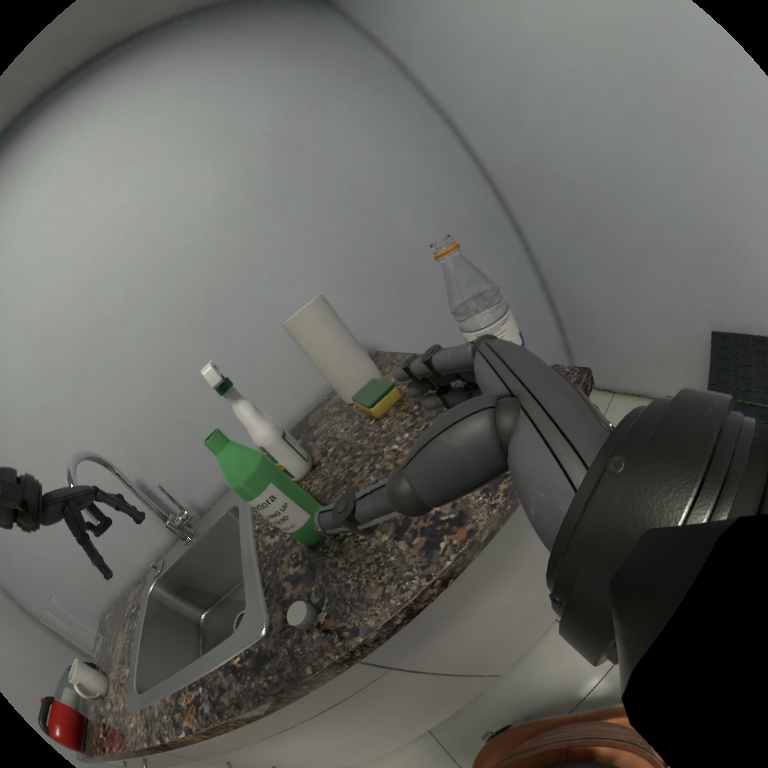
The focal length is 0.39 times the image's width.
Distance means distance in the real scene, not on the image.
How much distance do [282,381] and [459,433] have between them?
28.61 inches

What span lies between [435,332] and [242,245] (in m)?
0.635

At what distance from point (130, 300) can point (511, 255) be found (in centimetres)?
131.9

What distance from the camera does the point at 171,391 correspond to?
24.22 inches

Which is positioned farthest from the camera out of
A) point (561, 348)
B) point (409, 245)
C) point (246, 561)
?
point (561, 348)

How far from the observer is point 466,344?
0.125 metres

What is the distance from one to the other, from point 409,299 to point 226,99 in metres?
0.916

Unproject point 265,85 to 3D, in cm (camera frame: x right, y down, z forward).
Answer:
(-38.5, -97.1, 55.4)

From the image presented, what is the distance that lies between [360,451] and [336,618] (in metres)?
0.275

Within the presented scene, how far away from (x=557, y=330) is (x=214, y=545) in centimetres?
158.9

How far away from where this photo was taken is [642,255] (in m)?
0.692

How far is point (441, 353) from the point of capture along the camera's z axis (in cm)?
14.1

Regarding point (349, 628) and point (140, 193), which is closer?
point (349, 628)

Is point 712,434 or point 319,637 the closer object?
point 712,434

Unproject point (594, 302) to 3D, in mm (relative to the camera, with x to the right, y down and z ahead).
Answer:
(896, -347, 1008)

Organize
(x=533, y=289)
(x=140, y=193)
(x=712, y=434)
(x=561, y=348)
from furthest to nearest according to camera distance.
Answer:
(x=561, y=348)
(x=533, y=289)
(x=140, y=193)
(x=712, y=434)

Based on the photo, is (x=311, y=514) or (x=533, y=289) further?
(x=533, y=289)

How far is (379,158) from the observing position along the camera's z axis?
771mm

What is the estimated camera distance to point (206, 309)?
2.078 ft

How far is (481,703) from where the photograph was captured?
1.714 feet

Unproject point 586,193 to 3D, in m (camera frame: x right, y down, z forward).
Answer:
(0.705, -0.664, 0.711)

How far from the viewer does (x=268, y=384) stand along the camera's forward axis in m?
0.730

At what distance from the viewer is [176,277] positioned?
1.915 feet
